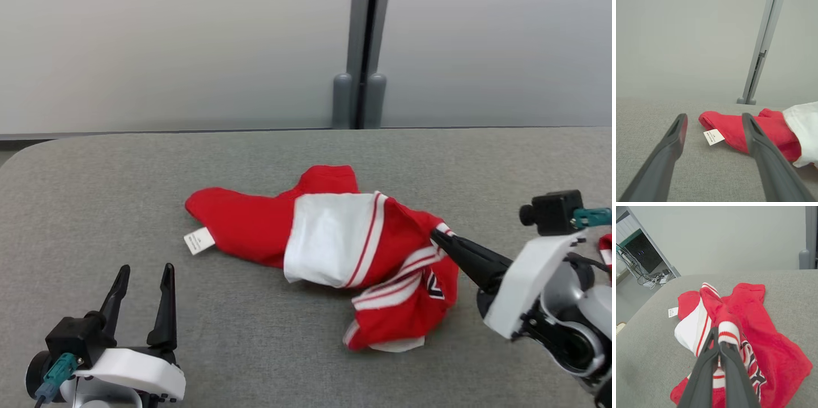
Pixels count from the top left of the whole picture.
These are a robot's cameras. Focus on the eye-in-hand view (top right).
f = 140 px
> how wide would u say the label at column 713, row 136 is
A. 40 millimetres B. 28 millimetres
B
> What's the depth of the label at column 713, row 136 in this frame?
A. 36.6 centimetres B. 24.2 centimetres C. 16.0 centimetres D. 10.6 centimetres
B
